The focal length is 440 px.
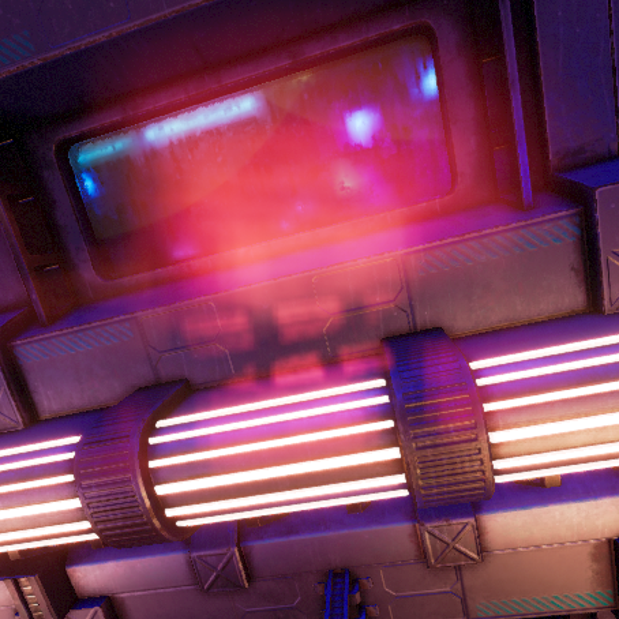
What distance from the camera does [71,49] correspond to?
2898 millimetres

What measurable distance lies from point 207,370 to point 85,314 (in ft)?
3.71

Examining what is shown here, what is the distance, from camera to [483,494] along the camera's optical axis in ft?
7.20

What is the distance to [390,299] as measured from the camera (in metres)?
2.95

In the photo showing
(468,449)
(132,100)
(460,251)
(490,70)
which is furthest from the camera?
(132,100)

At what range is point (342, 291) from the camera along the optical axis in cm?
297

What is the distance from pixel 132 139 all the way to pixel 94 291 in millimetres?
1283

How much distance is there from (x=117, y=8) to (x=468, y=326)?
9.71ft

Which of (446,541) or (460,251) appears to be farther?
(446,541)

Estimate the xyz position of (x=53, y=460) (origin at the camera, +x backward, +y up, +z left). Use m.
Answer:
(-2.55, -0.92, 1.55)

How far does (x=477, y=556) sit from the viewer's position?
121 inches

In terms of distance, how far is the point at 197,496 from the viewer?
7.92ft

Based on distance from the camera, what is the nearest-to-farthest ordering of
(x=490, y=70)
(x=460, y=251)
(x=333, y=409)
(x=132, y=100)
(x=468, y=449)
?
(x=468, y=449)
(x=333, y=409)
(x=460, y=251)
(x=490, y=70)
(x=132, y=100)

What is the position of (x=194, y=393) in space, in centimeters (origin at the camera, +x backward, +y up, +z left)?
(-311, -62, 84)

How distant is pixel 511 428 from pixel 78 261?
349 cm

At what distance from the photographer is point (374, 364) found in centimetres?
278

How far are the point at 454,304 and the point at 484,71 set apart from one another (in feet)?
5.18

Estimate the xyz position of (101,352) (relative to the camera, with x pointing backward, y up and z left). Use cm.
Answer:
(-324, -33, 156)

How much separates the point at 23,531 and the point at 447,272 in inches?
124

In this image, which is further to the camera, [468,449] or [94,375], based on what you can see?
[94,375]

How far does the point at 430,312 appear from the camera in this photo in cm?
294

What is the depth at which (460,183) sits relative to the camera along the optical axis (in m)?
3.29

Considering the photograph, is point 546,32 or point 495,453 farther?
point 546,32
